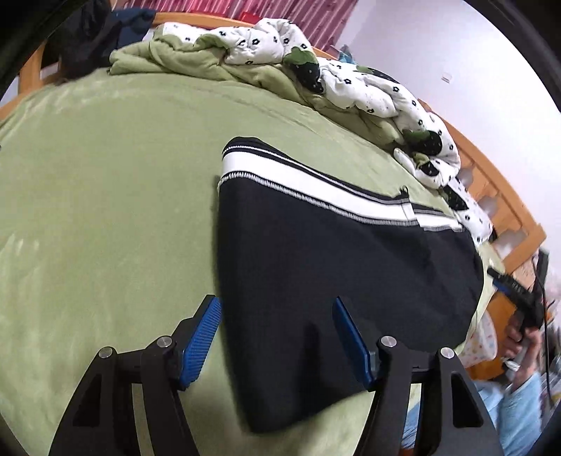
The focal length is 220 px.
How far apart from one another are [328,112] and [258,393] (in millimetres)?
813

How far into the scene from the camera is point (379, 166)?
539mm

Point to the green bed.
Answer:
[105, 196]

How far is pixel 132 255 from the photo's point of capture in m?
0.137

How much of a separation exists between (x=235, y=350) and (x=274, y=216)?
4.31 inches

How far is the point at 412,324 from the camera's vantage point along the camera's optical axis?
0.629 feet

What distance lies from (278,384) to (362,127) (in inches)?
33.44

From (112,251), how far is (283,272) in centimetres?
13.5

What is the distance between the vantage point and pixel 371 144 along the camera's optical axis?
0.684 meters

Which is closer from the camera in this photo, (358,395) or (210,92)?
(358,395)

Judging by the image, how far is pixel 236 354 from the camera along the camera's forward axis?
0.122 m

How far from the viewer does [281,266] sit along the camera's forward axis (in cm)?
16.0

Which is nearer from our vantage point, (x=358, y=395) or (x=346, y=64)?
(x=358, y=395)

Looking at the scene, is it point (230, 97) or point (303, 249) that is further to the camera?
point (230, 97)

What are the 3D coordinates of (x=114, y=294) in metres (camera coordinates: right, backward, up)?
(-0.113, -0.114, -0.035)

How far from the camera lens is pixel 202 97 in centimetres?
39.1

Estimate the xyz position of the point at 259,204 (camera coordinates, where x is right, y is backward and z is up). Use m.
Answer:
(-0.015, -0.178, 0.033)

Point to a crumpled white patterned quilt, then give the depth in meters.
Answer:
[351, 84], 0.541 meters

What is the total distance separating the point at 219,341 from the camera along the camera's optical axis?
12.8 centimetres
